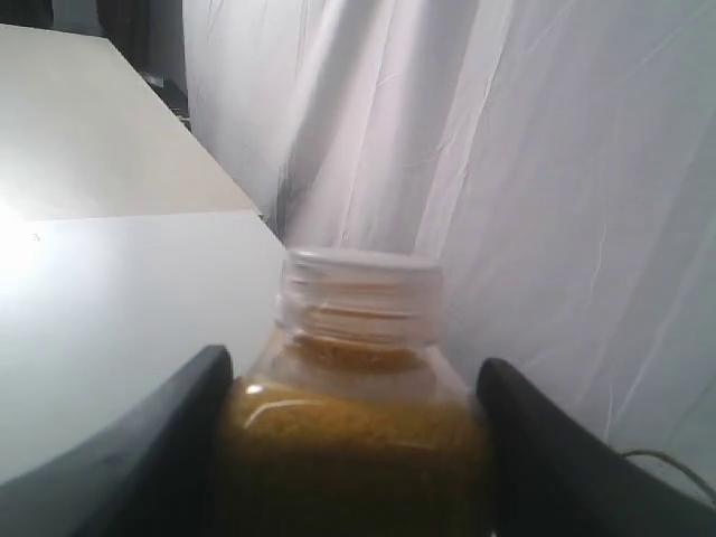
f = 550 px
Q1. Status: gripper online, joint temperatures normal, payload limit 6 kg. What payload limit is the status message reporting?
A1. The reported payload limit is 6 kg.

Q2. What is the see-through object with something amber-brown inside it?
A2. A clear bottle or jar

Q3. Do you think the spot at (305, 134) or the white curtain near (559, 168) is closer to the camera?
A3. the white curtain near (559, 168)

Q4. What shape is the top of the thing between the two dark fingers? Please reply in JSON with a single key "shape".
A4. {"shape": "cylindrical"}

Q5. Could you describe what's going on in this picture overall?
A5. Two dark gripper fingers are on either side of a clear container with amber-brown contents, seen close up and a bit blurry. Behind it are a pale, flat surface on the left and a hanging whitish sheet with folds on the right. Part of a thin cable or cord shows near the lower right.

